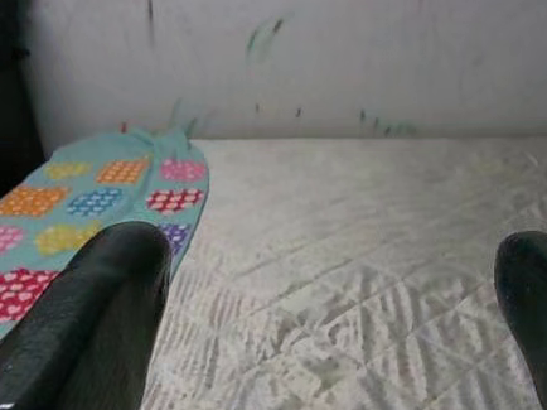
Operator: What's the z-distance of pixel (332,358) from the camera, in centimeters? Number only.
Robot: 65.2
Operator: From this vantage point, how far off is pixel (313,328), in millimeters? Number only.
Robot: 709
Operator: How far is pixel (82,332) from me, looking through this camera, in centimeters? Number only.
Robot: 6.6
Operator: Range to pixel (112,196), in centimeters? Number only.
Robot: 113.3
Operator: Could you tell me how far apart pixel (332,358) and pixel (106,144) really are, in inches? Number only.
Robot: 39.4
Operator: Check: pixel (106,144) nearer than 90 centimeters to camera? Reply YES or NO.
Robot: NO
